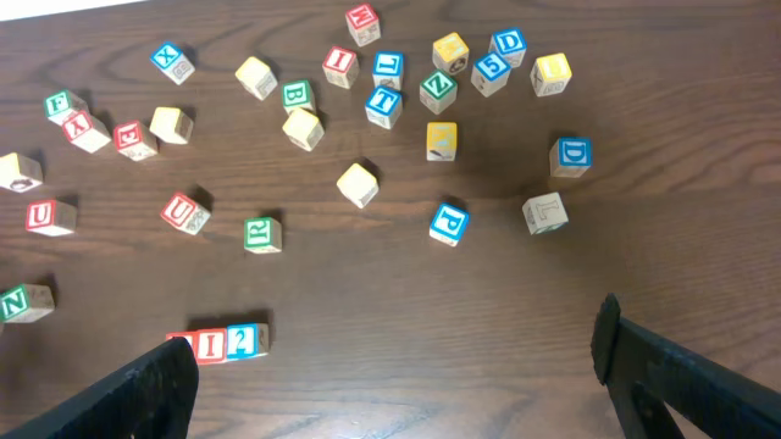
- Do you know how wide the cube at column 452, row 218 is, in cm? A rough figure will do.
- 3 cm
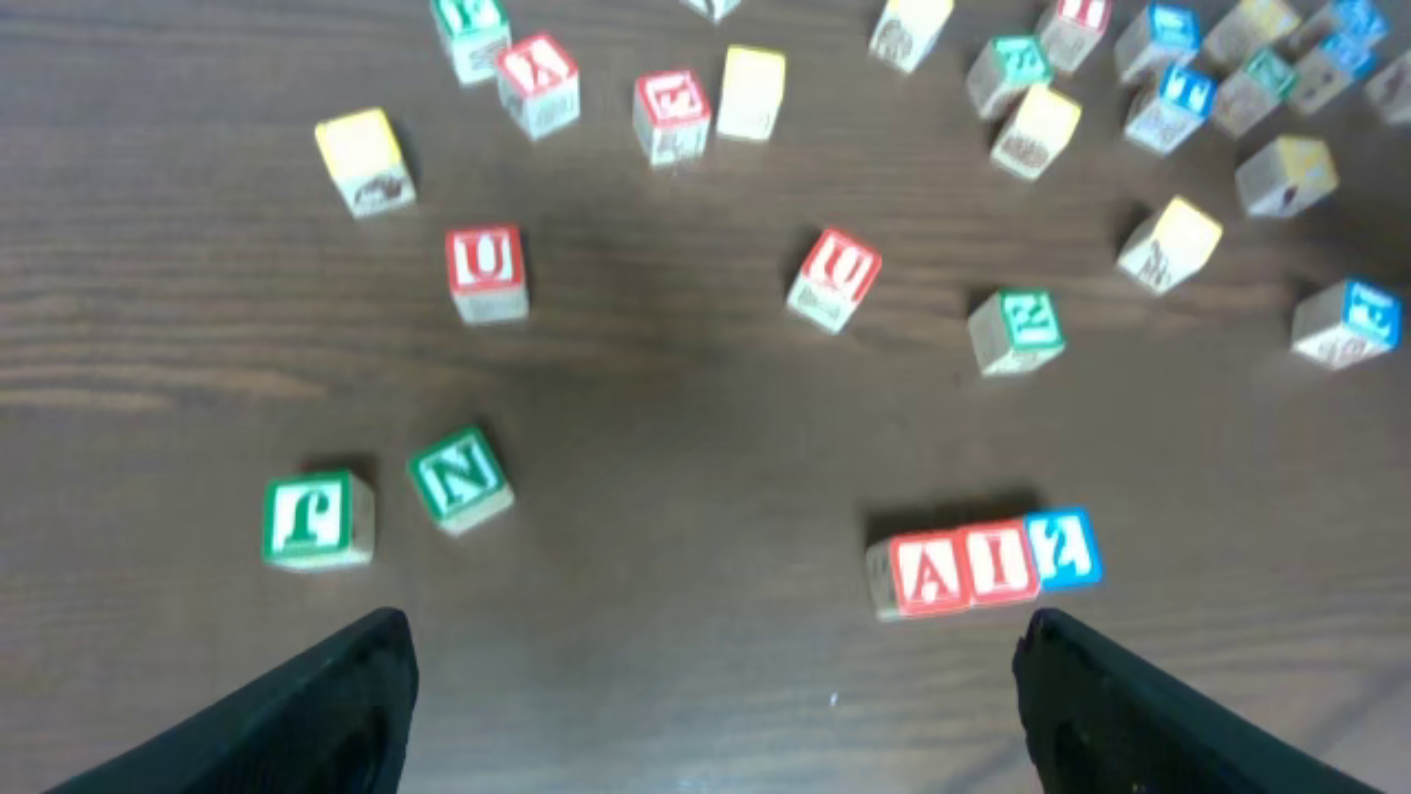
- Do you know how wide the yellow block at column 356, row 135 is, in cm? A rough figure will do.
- 3 cm
